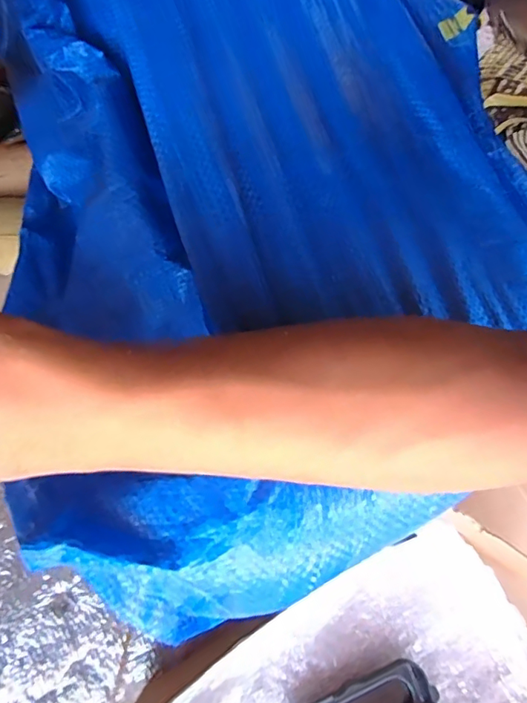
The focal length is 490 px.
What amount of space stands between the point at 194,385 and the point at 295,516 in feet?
0.291

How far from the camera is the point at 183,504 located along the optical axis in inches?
8.47

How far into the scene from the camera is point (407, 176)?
326 mm

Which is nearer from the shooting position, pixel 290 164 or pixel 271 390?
pixel 271 390

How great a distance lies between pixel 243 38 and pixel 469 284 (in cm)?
24.1

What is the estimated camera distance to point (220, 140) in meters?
0.286

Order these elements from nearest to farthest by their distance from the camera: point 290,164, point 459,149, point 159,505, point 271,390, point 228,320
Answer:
point 271,390 < point 159,505 < point 228,320 < point 290,164 < point 459,149

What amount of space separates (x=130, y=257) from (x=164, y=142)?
0.073 meters

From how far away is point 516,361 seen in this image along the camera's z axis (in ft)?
0.679

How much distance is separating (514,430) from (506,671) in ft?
1.022

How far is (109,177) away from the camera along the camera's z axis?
0.296m

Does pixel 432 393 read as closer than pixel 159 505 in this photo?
Yes

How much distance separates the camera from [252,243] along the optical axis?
0.269m

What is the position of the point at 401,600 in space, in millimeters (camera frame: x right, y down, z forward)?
(113, 196, 417)

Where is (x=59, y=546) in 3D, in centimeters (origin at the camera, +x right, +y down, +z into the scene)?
(-8.2, 7.5, 20.7)

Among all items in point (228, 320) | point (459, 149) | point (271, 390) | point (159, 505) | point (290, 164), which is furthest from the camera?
point (459, 149)

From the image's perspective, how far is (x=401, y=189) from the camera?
1.046 ft

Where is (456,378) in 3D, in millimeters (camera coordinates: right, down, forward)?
(76, 8, 192)

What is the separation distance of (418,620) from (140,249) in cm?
36.0

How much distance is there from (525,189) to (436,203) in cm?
8.0

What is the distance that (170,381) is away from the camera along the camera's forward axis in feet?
0.529

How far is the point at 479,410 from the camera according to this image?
0.189 metres

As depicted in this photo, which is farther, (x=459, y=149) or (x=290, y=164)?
(x=459, y=149)
